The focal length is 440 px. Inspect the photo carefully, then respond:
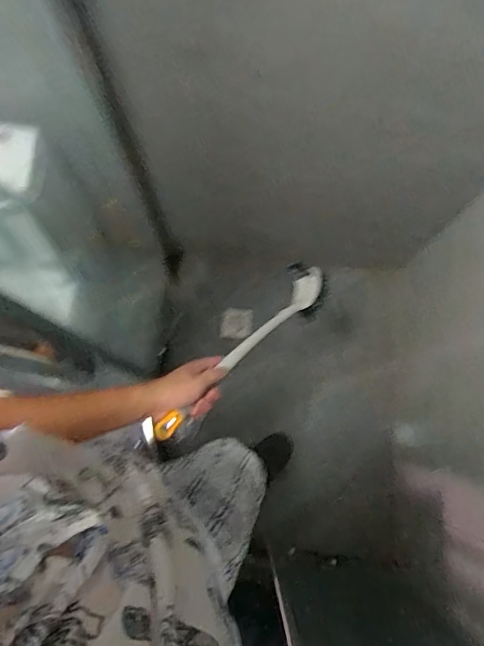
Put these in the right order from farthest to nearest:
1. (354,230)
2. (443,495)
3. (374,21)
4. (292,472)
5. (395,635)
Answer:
(292,472)
(354,230)
(443,495)
(395,635)
(374,21)

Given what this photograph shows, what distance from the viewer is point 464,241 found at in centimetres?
113.6

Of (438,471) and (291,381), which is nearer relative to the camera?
(438,471)

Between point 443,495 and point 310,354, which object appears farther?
point 310,354

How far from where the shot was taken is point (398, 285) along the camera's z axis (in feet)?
4.487

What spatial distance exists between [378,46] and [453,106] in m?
0.192

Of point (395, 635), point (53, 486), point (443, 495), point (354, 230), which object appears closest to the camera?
point (53, 486)

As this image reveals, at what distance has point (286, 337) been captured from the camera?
1.569 meters

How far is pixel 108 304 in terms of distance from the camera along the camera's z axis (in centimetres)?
124.6

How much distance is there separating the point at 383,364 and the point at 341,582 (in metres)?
0.642

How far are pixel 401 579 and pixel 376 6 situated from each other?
4.012 ft

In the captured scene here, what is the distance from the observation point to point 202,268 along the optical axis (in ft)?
4.867

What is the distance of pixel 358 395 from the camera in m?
1.421

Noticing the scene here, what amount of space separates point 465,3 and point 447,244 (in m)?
0.629

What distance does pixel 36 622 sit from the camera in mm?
216

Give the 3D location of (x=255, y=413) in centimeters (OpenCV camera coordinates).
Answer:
(4.7, 32.2, 155.6)

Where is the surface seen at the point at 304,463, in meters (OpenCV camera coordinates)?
(0.206, 0.469, 1.456)

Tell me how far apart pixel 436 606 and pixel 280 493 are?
56.7 centimetres

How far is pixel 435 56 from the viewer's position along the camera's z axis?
761 mm

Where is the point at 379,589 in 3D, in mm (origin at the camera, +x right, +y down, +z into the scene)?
(356, 691, 1117)

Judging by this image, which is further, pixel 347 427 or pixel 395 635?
pixel 347 427

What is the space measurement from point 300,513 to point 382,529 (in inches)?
10.84

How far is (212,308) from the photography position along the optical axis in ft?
5.265
